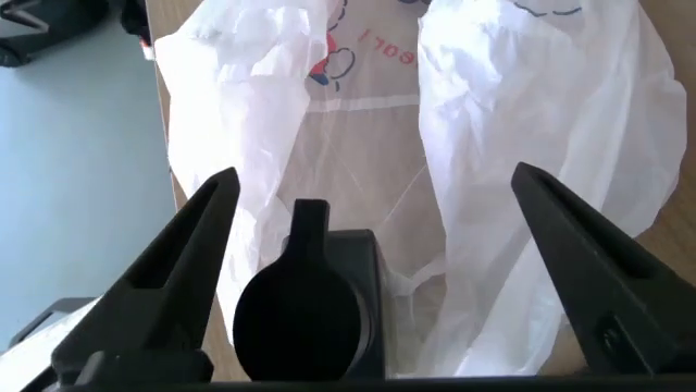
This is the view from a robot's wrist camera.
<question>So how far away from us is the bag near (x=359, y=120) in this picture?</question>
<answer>about 23.8 centimeters</answer>
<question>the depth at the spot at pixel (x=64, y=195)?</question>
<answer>about 119.0 centimeters</answer>
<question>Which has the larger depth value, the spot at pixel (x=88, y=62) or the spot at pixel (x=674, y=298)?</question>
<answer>the spot at pixel (x=88, y=62)</answer>
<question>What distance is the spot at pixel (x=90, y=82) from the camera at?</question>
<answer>about 134.5 centimeters</answer>
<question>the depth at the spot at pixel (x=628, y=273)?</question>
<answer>about 7.8 centimeters</answer>
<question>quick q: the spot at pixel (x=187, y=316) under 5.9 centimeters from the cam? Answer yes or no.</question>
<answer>no</answer>
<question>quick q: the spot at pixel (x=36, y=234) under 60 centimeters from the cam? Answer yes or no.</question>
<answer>no</answer>
